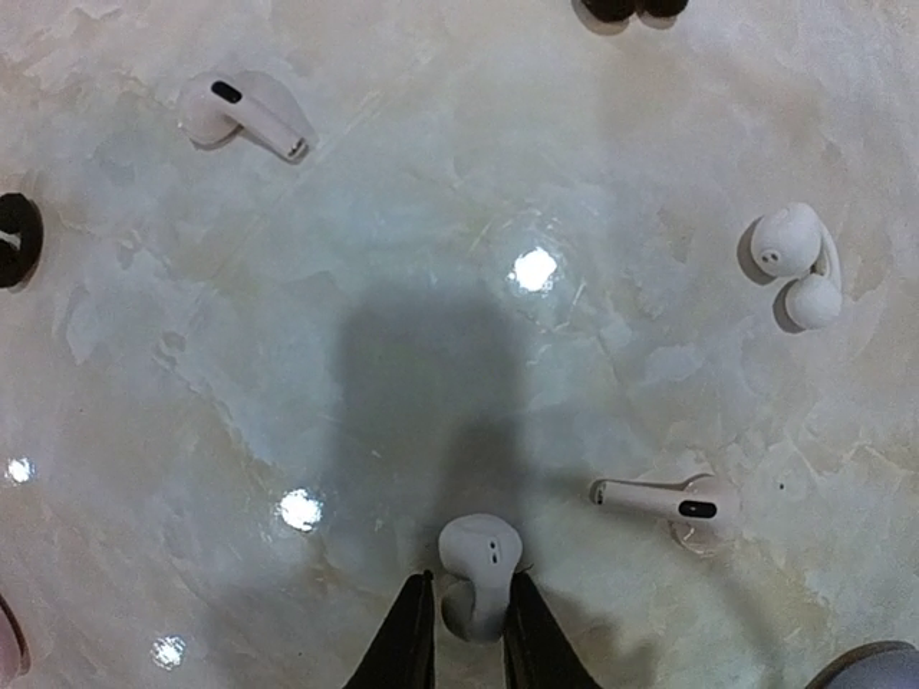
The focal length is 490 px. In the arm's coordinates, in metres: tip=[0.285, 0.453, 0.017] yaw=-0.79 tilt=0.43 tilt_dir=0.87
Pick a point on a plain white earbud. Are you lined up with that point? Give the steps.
Plain white earbud: pixel (481, 549)
Going straight down, the gripper lands at: (467, 594)
Error right in the image ≈ 0.003 m
Error up in the image ≈ 0.011 m
Image right, in the arm's axes = (cos(yaw), sin(yaw)) = (cos(-0.79), sin(-0.79)) = (0.704, -0.710)
Image up, in the arm's axes = (-sin(yaw), cos(yaw)) = (0.710, 0.704)
Move = error right × image right + error up × image up = 0.003 × (0.704, -0.710) + 0.011 × (0.710, 0.704) = (0.010, 0.006) m
New position = tip + move = (0.285, 0.453) + (0.010, 0.006) = (0.295, 0.459) m
Length of the move = √(0.010² + 0.006²) = 0.012 m
Lined up (within 0.02 m)? 0.012 < 0.02, so yes
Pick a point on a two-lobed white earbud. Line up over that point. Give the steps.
Two-lobed white earbud: pixel (797, 266)
Going straight down, the gripper lands at: (467, 594)
Error right in the image ≈ 0.070 m
Error up in the image ≈ 0.066 m
Image right, in the arm's axes = (cos(yaw), sin(yaw)) = (cos(-0.79), sin(-0.79)) = (0.704, -0.710)
Image up, in the arm's axes = (-sin(yaw), cos(yaw)) = (0.710, 0.704)
Move = error right × image right + error up × image up = 0.070 × (0.704, -0.710) + 0.066 × (0.710, 0.704) = (0.096, -0.003) m
New position = tip + move = (0.285, 0.453) + (0.096, -0.003) = (0.381, 0.450) m
Length of the move = √(0.096² + (-0.003)²) = 0.096 m
Already lined up (within 0.02 m)? 0.096 ≥ 0.02, so no
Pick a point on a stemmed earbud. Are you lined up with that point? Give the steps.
Stemmed earbud: pixel (244, 112)
Going straight down, the gripper lands at: (467, 594)
Error right in the image ≈ -0.043 m
Error up in the image ≈ 0.102 m
Image right, in the arm's axes = (cos(yaw), sin(yaw)) = (cos(-0.79), sin(-0.79)) = (0.704, -0.710)
Image up, in the arm's axes = (-sin(yaw), cos(yaw)) = (0.710, 0.704)
Move = error right × image right + error up × image up = -0.043 × (0.704, -0.710) + 0.102 × (0.710, 0.704) = (0.042, 0.102) m
New position = tip + move = (0.285, 0.453) + (0.042, 0.102) = (0.327, 0.555) m
Length of the move = √(0.042² + 0.102²) = 0.110 m
Lined up (within 0.02 m)? 0.110 ≥ 0.02, so no
